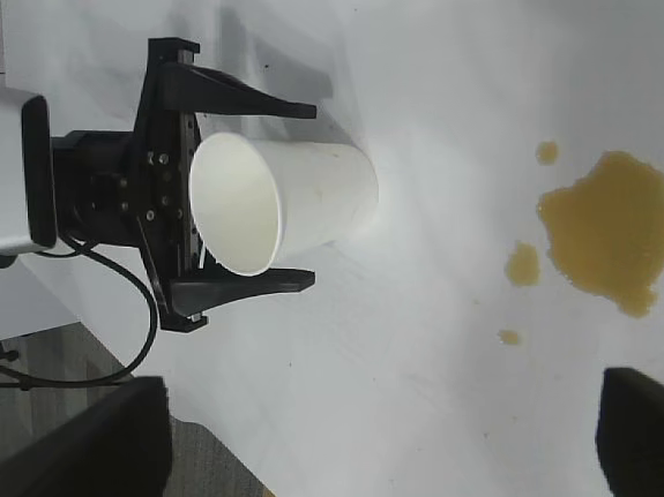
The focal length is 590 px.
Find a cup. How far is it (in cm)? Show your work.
Pixel: (252, 202)
Edge pixels: (189, 199), (368, 218)
Apparent size = √((368 − 189)² + (218 − 199)²) = 180 px
Physical size ≈ 9.3 cm
Distance = focal length × physical size / apparent size = 590 × 9.3 / 180 = 30.5 cm
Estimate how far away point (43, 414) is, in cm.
257.2
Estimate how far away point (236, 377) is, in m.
0.42
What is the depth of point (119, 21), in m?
0.45
